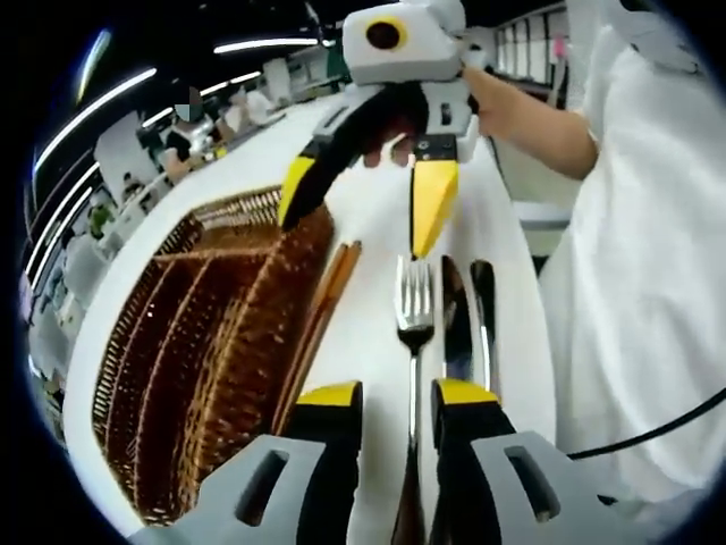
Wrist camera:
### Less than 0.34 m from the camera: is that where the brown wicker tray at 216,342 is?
yes

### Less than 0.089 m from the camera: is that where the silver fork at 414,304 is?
no

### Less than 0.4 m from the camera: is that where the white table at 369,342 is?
yes

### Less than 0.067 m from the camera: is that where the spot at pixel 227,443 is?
no

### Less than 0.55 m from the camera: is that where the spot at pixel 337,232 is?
yes

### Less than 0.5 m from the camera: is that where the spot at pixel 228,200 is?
yes

